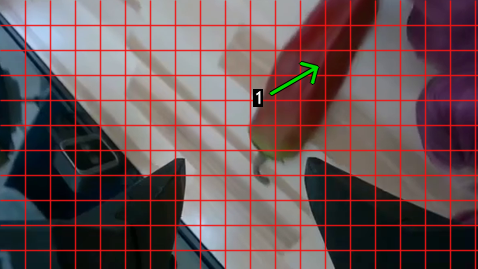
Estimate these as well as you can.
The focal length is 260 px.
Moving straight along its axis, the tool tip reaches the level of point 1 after 5.7 cm.
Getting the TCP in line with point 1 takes 4.4 cm to the right and 3.3 cm up.
